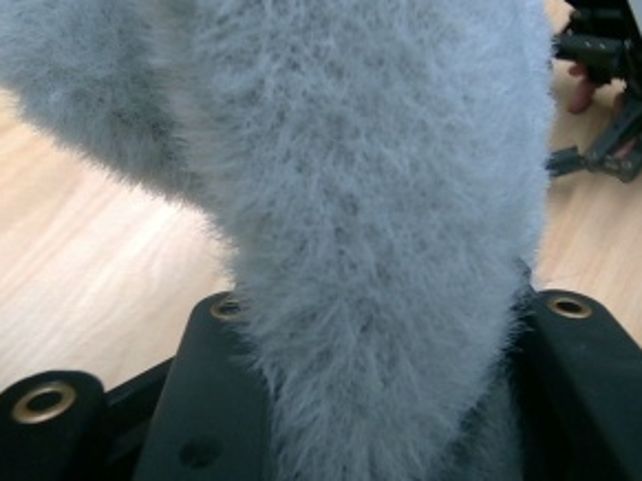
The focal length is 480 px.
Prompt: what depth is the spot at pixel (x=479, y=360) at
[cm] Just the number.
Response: 7.0

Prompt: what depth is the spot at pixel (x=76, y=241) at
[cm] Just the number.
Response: 28.2

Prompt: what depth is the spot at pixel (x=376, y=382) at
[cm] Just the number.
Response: 6.5

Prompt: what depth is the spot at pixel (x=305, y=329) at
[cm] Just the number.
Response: 6.4

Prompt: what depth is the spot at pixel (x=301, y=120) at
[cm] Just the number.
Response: 5.9

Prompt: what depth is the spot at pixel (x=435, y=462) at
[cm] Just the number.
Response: 6.8

